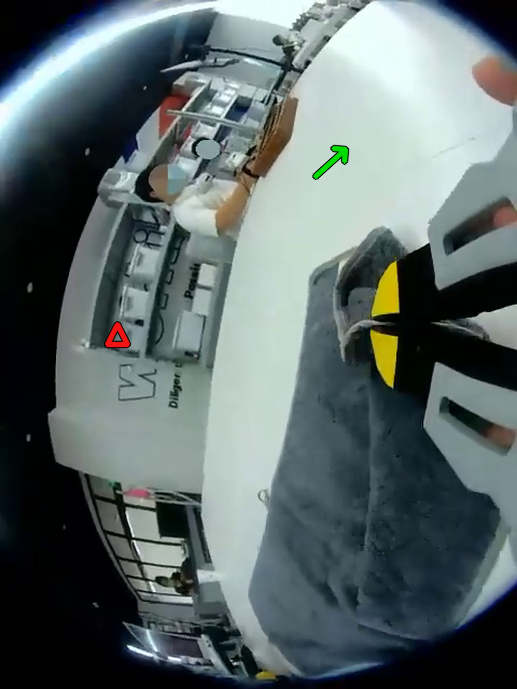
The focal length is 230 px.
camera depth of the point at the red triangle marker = 216.4 cm.
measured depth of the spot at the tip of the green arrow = 24.7 cm.
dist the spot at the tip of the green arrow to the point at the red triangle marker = 266.0 cm.
